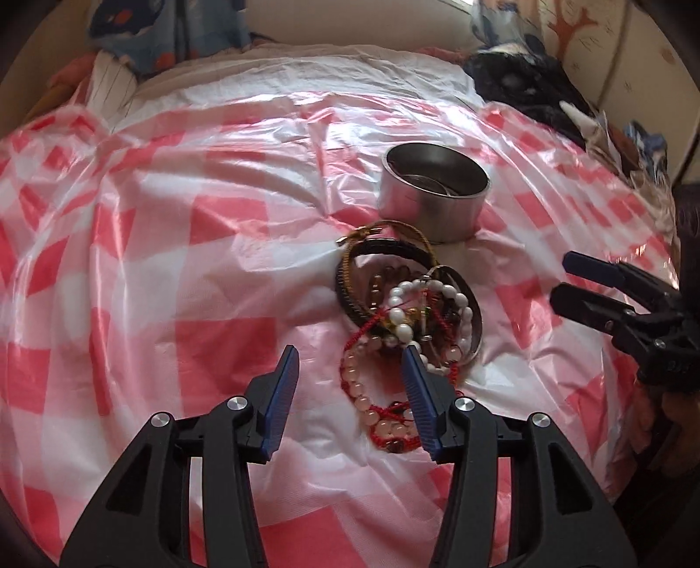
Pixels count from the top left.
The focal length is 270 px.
<question>distance from camera to point (x=261, y=408)?
1. 7.6cm 2. 3.7cm 3. 32.8cm 4. 15.8cm</question>
<answer>1</answer>
<question>So is point (x=488, y=247) further from the camera than 30cm, would you say?
1. No 2. Yes</question>
<answer>1</answer>
<question>Please report the distance between the lens and point (x=294, y=373).
1. 11.1cm 2. 24.4cm 3. 16.4cm</question>
<answer>1</answer>
<question>At what distance from the camera does point (x=299, y=74) appear?
1. 29.7cm 2. 49.8cm 3. 140.0cm 4. 83.5cm</question>
<answer>2</answer>
<question>Depth to point (x=126, y=389), please.
1. 16.9cm 2. 9.4cm 3. 30.6cm</question>
<answer>2</answer>
